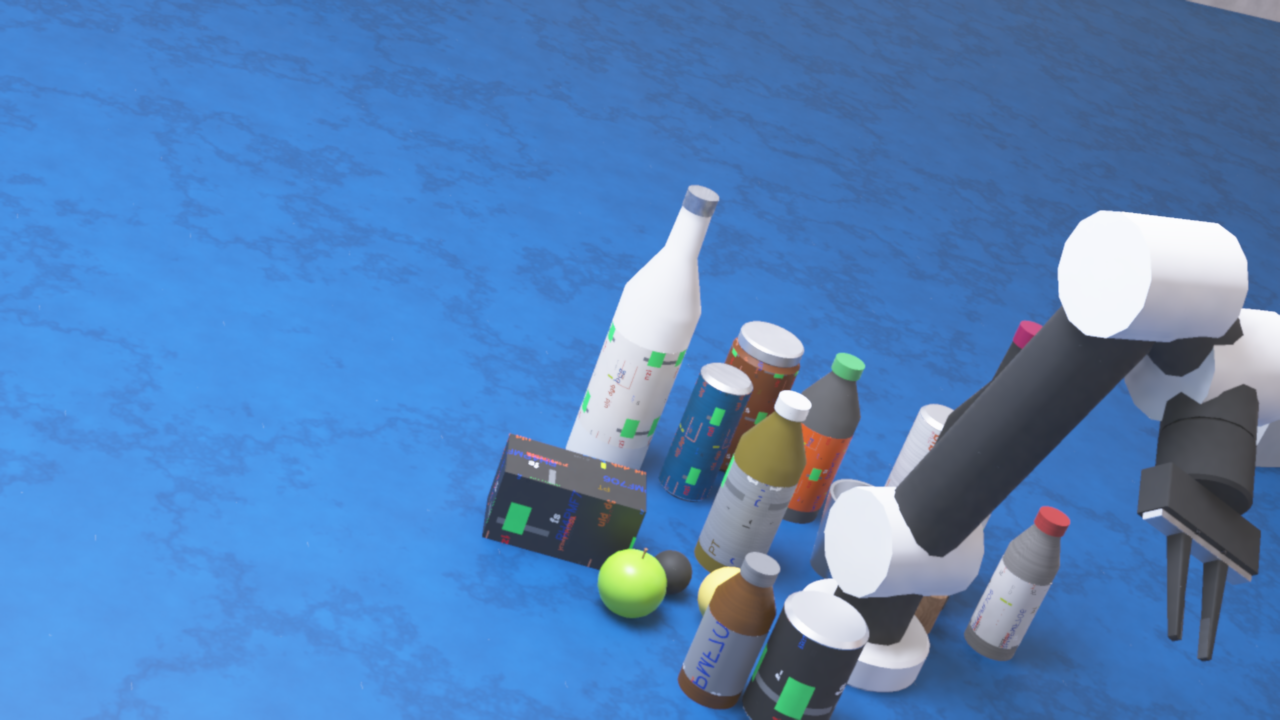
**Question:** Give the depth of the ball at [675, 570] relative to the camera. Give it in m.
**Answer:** 1.7 m

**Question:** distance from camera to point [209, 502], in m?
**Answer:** 1.6 m

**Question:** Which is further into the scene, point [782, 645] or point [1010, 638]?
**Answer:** Point [1010, 638]

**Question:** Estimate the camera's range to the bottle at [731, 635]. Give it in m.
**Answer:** 1.5 m

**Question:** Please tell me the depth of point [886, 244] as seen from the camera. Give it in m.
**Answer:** 2.6 m

